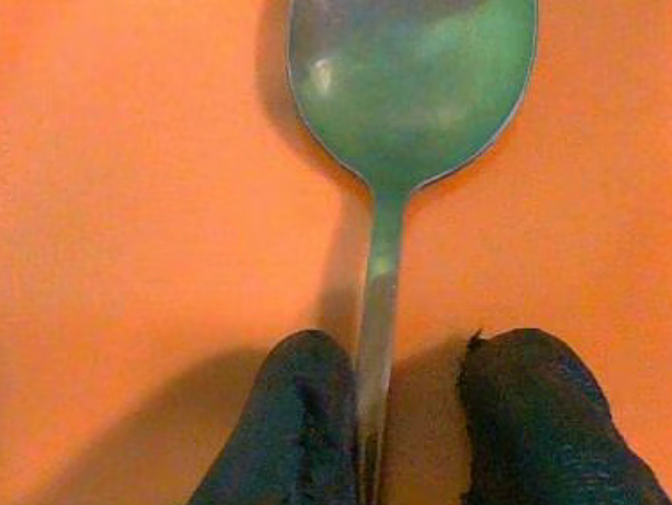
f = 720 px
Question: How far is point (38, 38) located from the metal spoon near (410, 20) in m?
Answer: 0.067 meters

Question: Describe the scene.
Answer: A shiny spoon with a greenish tint lies on a plain orange surface, its bowl cut off by the top edge of the photo. Two dark gripper fingers reach in from the bottom, on either side of the handle. Soft shadows fall to the left.

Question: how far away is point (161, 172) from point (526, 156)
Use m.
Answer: 0.059 meters

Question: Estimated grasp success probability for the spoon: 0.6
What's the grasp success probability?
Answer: 0.6 for the spoon

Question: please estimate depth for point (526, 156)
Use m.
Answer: 0.114 meters

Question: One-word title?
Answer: Spoon

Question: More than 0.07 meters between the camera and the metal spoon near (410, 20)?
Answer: Yes

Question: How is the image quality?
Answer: Grainy and slightly soft

